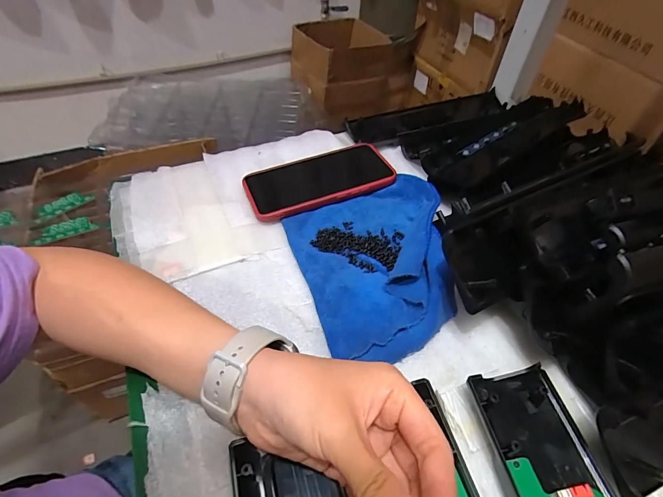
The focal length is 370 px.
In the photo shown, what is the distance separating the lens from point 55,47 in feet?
4.065

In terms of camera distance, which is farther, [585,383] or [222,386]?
[585,383]

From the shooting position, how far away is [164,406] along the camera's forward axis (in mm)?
268

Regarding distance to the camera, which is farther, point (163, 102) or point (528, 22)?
point (163, 102)

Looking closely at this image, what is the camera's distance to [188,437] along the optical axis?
0.845 ft

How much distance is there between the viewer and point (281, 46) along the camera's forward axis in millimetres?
1554

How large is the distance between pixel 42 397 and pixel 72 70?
1078 millimetres

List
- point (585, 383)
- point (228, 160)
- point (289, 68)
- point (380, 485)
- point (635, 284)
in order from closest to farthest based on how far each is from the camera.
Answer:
point (380, 485), point (635, 284), point (585, 383), point (228, 160), point (289, 68)

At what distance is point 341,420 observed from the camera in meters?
0.180

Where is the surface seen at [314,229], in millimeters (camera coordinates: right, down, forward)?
(-17, -20, 385)

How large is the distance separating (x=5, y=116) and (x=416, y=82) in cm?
159.8

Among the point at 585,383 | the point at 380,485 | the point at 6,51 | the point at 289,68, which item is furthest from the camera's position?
the point at 289,68

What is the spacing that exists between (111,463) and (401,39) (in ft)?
5.356

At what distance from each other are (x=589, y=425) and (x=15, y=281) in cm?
42.4

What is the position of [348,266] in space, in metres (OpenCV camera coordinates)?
(0.016, 0.017, 0.354)

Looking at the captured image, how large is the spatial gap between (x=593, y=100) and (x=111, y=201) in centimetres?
121.9

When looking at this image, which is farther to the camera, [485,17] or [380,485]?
[485,17]

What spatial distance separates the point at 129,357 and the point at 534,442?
28.4 cm

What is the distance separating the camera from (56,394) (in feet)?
3.415

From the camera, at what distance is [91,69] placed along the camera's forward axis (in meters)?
1.332

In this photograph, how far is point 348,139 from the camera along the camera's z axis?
1.645 ft

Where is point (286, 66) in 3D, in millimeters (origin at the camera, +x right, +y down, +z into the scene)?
(-189, -755, 1550)

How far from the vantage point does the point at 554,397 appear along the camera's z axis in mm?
279
